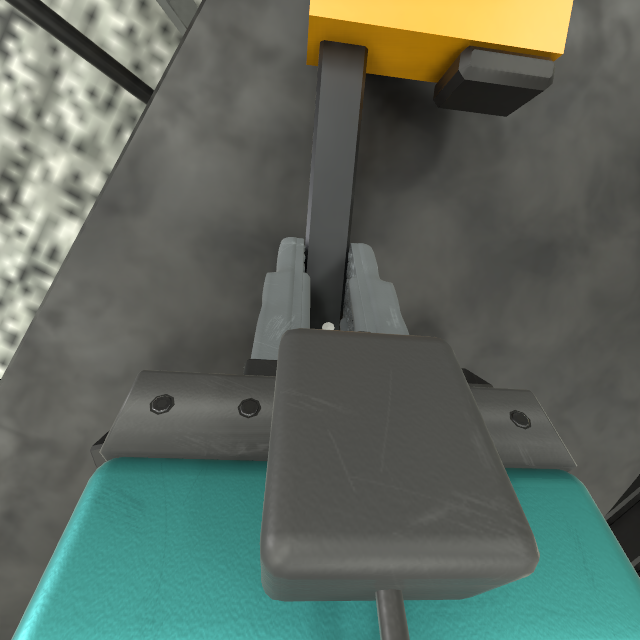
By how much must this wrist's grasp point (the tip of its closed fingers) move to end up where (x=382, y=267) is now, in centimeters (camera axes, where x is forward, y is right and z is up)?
(3.6, 3.5, 0.5)

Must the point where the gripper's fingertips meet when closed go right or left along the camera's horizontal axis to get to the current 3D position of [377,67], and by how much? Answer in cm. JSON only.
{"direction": "right", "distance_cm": 2.4}

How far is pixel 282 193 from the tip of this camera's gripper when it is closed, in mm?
56

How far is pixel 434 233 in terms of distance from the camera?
191mm

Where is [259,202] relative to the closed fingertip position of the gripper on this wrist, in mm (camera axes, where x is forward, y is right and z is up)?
(25, -36, 40)

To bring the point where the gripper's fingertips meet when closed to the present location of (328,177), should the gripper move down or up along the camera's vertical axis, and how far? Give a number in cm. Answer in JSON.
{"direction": "up", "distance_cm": 3.5}

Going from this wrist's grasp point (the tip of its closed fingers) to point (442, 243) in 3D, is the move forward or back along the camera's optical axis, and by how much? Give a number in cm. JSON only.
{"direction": "forward", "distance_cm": 3.7}

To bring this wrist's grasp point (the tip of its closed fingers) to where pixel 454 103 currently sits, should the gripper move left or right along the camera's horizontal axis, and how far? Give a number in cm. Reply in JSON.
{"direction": "right", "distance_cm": 5.9}

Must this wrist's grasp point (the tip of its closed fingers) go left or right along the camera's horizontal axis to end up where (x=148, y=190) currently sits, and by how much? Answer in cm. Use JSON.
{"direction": "left", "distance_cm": 9.5}

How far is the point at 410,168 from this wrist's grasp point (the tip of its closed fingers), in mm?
83

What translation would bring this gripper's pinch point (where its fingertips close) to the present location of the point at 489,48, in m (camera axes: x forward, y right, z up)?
(-0.029, 0.065, 0.081)

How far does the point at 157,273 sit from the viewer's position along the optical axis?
0.602ft

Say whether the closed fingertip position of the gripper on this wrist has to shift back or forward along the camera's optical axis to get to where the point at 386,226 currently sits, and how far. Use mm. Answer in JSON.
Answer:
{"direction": "forward", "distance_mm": 32}

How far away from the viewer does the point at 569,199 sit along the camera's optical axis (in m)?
0.194

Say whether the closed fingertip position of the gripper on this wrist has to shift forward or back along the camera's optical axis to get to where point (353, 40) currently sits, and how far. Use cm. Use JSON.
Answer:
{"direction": "back", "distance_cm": 2.7}

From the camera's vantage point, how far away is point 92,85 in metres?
0.557

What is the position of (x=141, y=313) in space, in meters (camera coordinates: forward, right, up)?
(0.187, -0.103, 0.004)

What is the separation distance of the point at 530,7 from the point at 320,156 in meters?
0.095

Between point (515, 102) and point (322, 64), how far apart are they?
0.282 feet

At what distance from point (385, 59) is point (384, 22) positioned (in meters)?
0.019
